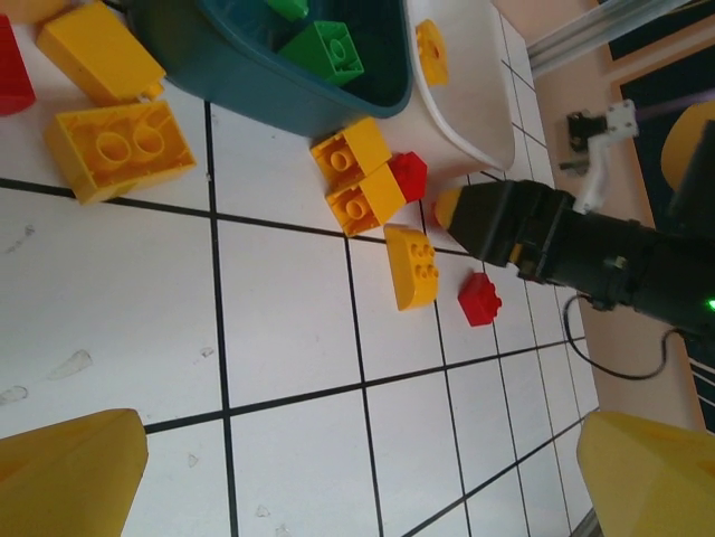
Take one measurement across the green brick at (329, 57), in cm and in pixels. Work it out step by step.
Actual size ≈ 3.9 cm
Edge pixels: (304, 29), (349, 80)
Size in pixels = √((349 - 304)² + (80 - 29)²) = 68 px
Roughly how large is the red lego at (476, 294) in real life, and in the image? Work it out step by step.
Actual size ≈ 4.5 cm
Edge pixels: (469, 277), (490, 322)
Size in pixels = √((490 - 469)² + (322 - 277)²) = 50 px
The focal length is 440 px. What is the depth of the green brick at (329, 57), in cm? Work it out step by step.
Distance = focal length · actual size / size in pixels = 440 · 3.9 / 68 = 25.2 cm
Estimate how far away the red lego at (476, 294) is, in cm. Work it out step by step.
Distance = focal length · actual size / size in pixels = 440 · 4.5 / 50 = 39.6 cm
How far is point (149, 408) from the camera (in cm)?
18.8
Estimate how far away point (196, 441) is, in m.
0.199
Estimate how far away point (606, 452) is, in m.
0.085
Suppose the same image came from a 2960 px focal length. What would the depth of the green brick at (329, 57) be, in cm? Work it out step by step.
Distance = focal length · actual size / size in pixels = 2960 · 3.9 / 68 = 169.8 cm
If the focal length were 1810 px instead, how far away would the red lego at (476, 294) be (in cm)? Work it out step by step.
Distance = focal length · actual size / size in pixels = 1810 · 4.5 / 50 = 162.9 cm
